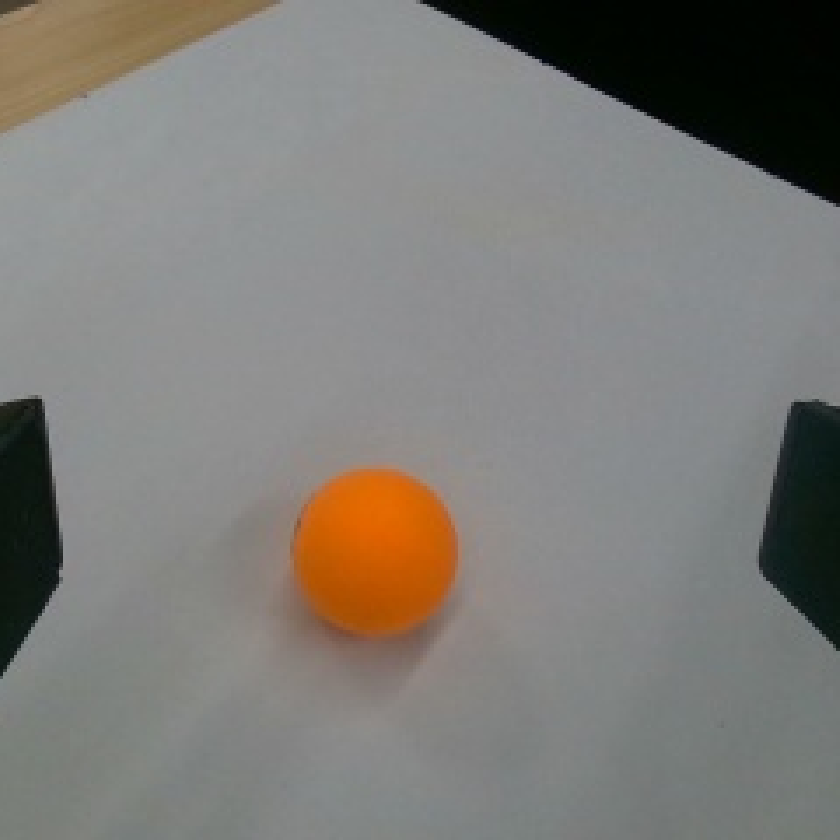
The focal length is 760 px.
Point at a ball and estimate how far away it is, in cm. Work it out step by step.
Pixel: (376, 547)
Opposite edges: (374, 470), (374, 635)
Size in the image = 635 − 470 = 165 px
True size ≈ 3.9 cm
Depth = focal length × true size / size in the image = 760 × 3.9 / 165 = 18.0 cm
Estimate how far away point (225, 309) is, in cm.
25.4
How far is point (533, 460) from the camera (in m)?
0.24
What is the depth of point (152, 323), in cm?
24.5
